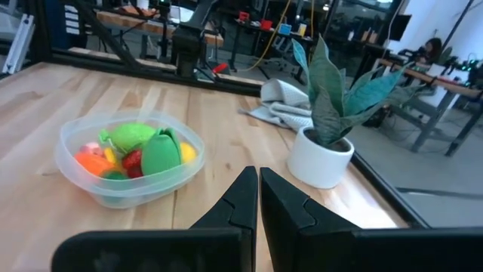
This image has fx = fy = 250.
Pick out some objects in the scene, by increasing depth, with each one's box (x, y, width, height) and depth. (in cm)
- clear plastic bowl: [55, 110, 150, 99], 26.9 cm
- green toy vegetable: [102, 170, 27, 11], 28.9 cm
- orange toy carrot: [75, 153, 40, 23], 28.9 cm
- green toy vegetable: [141, 128, 40, 47], 29.9 cm
- red toy strawberry: [127, 166, 16, 12], 30.8 cm
- red toy strawberry: [122, 149, 20, 21], 31.7 cm
- yellow toy fruit: [104, 147, 14, 18], 31.9 cm
- green toy vegetable: [99, 123, 56, 32], 34.0 cm
- yellow toy fruit: [180, 142, 17, 21], 34.8 cm
- potted green plant: [288, 37, 127, 152], 39.5 cm
- gray cloth: [240, 79, 72, 52], 65.3 cm
- black computer monitor: [389, 15, 22, 26], 328.2 cm

